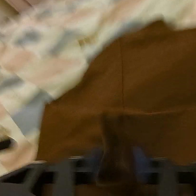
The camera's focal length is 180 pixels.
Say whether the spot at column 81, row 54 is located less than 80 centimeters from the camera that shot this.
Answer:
yes
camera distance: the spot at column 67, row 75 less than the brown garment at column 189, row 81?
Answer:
no
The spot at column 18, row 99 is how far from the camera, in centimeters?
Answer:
about 49.4 centimeters
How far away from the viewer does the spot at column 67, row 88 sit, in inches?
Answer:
about 15.5 inches
